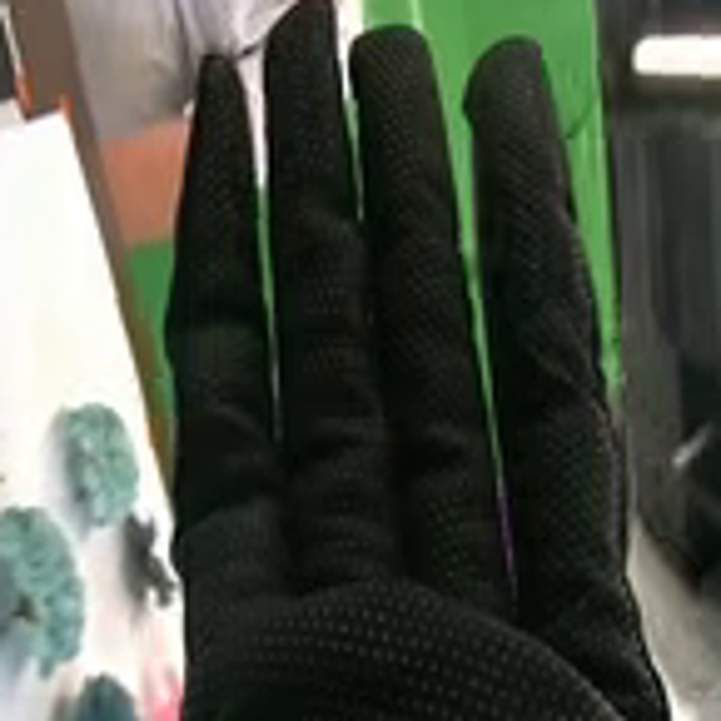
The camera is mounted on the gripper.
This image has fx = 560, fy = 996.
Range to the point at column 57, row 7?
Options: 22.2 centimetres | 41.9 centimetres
41.9 centimetres
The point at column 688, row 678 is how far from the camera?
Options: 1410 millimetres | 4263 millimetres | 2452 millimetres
2452 millimetres
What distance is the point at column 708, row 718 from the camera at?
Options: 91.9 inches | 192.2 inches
91.9 inches
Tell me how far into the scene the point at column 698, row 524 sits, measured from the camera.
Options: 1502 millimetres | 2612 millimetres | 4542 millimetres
2612 millimetres
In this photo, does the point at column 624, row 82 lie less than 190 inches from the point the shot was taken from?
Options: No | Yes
Yes
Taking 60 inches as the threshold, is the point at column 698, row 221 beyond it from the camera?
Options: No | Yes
Yes
